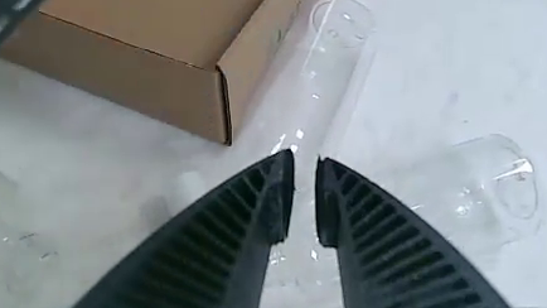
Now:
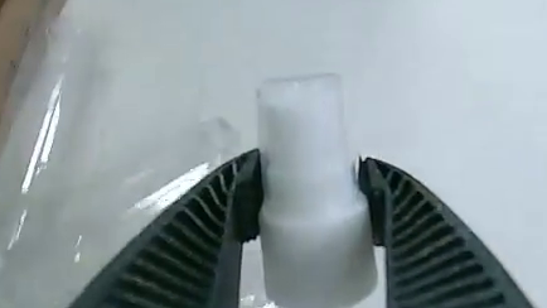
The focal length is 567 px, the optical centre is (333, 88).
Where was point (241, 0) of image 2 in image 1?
[506, 21]
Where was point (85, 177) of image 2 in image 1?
hidden
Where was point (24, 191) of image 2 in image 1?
hidden
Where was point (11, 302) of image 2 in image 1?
hidden
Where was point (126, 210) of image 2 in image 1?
hidden
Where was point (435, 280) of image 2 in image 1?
on the gripper
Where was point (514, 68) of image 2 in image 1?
out of view
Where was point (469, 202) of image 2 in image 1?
out of view
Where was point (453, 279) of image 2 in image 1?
on the gripper
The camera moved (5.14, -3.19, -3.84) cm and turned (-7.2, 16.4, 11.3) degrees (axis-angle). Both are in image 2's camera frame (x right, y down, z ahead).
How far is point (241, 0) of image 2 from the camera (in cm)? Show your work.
Same point in image 1: (506, 21)
Lens distortion: small
Without the rotation = (506, 21) rotated by (7.2, -16.4, -11.3) degrees = (319, -65)
Parallax in x = 319 - 241 = 78 px
Pixels from centre = 319 - 333 = -14 px
Depth = (focal length * move right - pixels from centre * move ahead) / parallax = (567 * 5.14 - (-14) * (-3.84)) / 78 = (2914.38 - 53.76) / 78 = 2860.62 / 78 = 36.7 cm
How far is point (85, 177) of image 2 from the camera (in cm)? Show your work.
Same point in image 1: hidden, so can't triangulate
Depth by eye ≈ 28.5 cm
